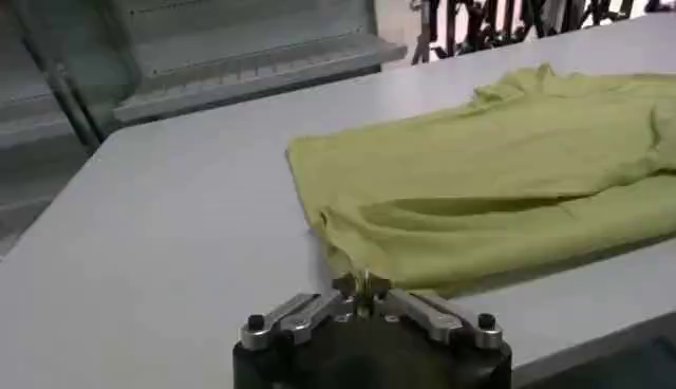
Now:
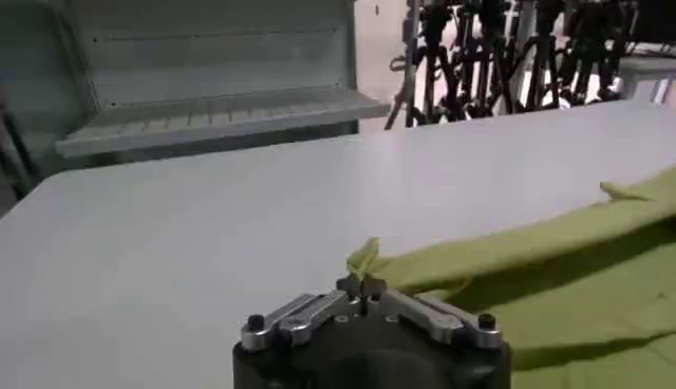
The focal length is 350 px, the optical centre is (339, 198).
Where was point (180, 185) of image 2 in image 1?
[211, 131]
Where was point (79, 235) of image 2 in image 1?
[141, 170]
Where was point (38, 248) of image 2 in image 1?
[116, 180]
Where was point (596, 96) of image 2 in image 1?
[642, 11]
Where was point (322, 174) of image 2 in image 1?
[326, 113]
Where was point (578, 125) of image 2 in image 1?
[583, 46]
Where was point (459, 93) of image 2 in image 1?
[484, 27]
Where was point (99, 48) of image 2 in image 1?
[136, 20]
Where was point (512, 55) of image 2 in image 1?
out of view
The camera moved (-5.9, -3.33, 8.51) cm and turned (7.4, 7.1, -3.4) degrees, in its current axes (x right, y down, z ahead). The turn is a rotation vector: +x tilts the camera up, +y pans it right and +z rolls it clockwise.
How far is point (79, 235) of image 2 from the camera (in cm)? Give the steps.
Same point in image 1: (141, 170)
Lens distortion: small
Without the rotation = (141, 170) rotated by (-7.4, -7.1, 3.4) degrees = (81, 201)
Shift in y = 201 - 235 = -34 px
Pixels from centre = 201 - 198 = 3 px
Depth = (focal length * move down - pixels from centre * move ahead) / shift = (350 * (-3.33) - 3 * 8.51) / (-34) = (-1165.5 - 25.53) / (-34) = -1191.03 / (-34) = 35.0 cm
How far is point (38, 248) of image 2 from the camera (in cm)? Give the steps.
Same point in image 1: (116, 180)
Lens distortion: small
Without the rotation = (116, 180) rotated by (-7.4, -7.1, 3.4) degrees = (50, 210)
Shift in y = 210 - 248 = -38 px
Pixels from centre = 210 - 198 = 12 px
Depth = (focal length * move down - pixels from centre * move ahead) / shift = (350 * (-3.33) - 12 * 8.51) / (-38) = (-1165.5 - 102.12) / (-38) = -1267.62 / (-38) = 33.4 cm
